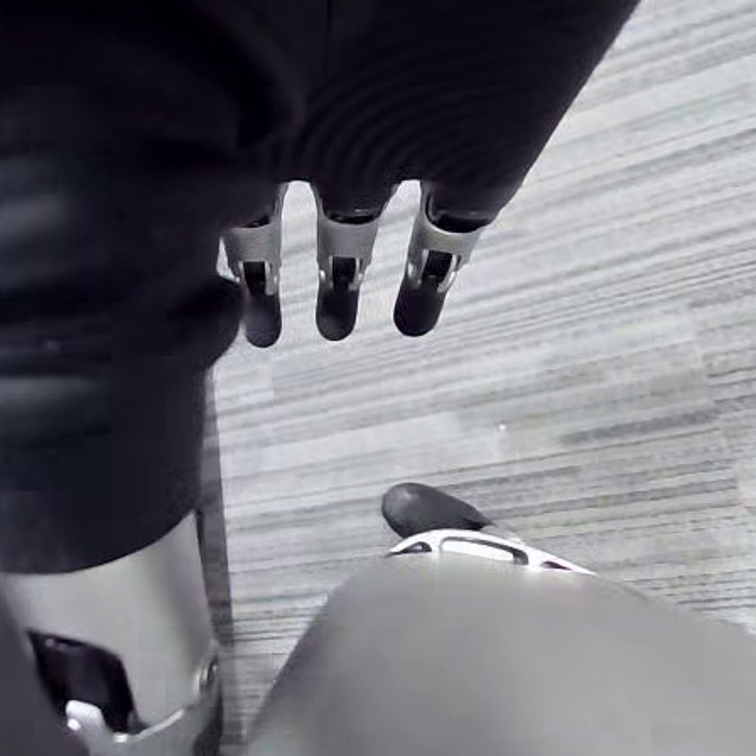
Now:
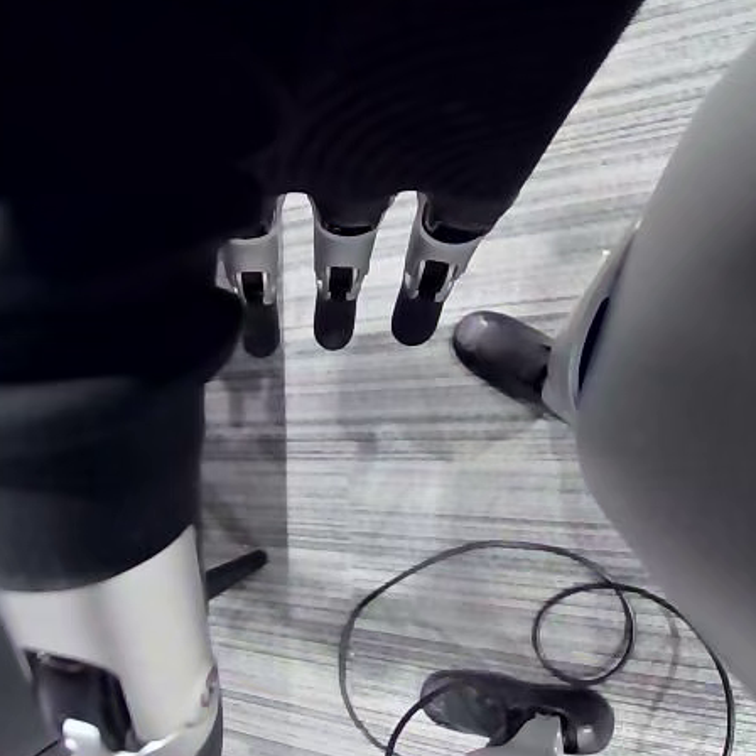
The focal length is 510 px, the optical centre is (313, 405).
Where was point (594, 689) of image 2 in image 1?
out of view
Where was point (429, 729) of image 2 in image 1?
out of view
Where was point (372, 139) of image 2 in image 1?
on the gripper
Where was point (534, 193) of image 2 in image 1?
[434, 377]
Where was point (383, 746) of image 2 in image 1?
out of view
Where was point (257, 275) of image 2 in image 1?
on the gripper
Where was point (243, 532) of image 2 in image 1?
hidden
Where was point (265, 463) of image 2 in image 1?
hidden
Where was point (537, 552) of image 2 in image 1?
hidden
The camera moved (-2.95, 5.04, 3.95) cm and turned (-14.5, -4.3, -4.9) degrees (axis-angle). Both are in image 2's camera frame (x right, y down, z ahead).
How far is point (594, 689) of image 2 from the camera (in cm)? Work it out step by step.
Same point in image 1: out of view, so can't triangulate
Depth ~ 52.3 cm
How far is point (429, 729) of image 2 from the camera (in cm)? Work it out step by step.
Same point in image 1: out of view, so can't triangulate
Depth ~ 59.3 cm
